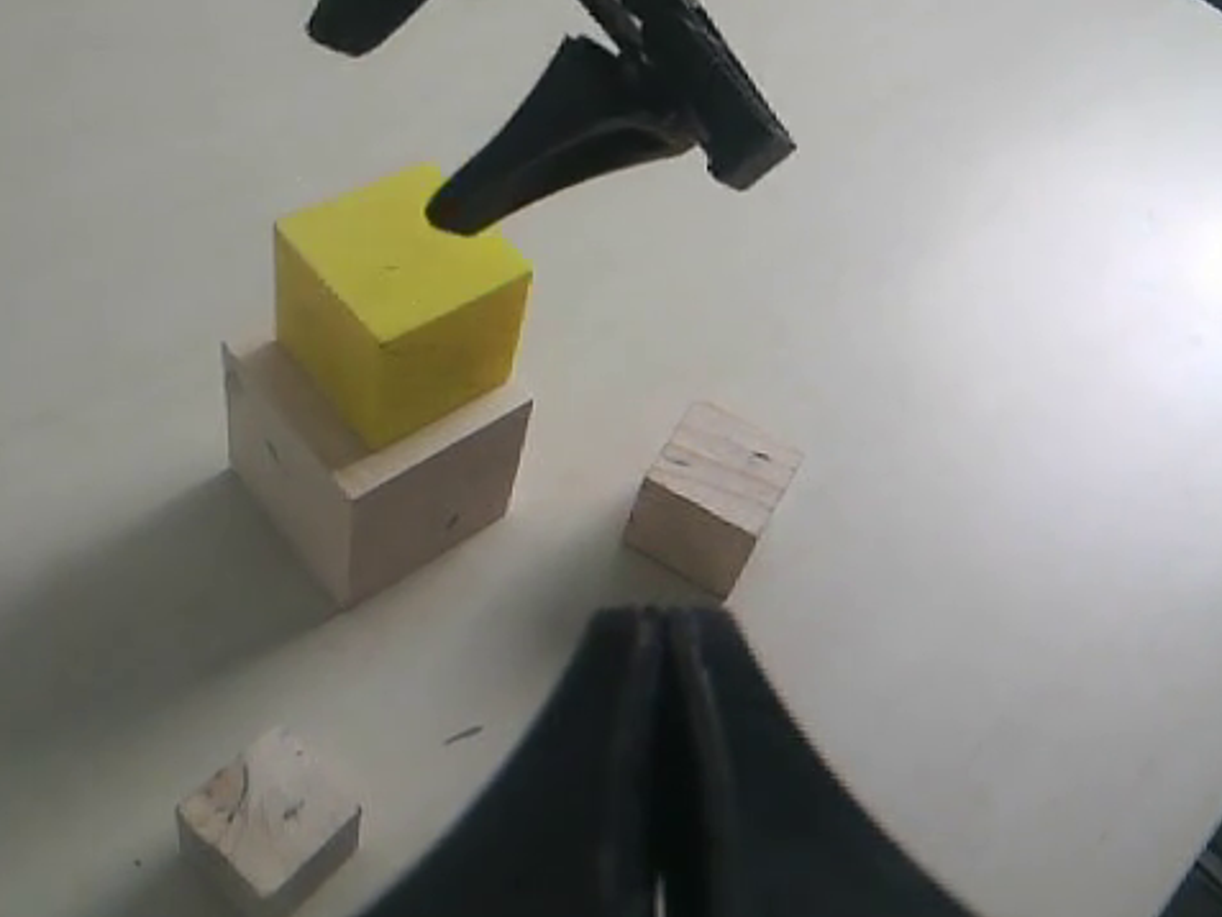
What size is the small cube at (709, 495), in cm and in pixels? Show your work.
Real size ≈ 6.5 cm
Opposite edges: (670, 568), (747, 426)
Size in pixels = √((747 − 670)² + (568 − 426)²) = 162 px
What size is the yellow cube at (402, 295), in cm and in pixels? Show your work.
Real size ≈ 8.2 cm
Opposite edges: (293, 355), (502, 241)
Size in pixels = √((502 − 293)² + (355 − 241)²) = 238 px
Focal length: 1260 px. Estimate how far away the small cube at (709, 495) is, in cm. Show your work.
Depth = focal length × real size / size in pixels = 1260 × 6.5 / 162 = 50.6 cm
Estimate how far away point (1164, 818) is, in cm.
48.9
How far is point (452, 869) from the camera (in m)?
0.074
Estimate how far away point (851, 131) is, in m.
0.724
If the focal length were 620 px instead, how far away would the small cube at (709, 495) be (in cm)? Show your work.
Depth = focal length × real size / size in pixels = 620 × 6.5 / 162 = 24.9 cm
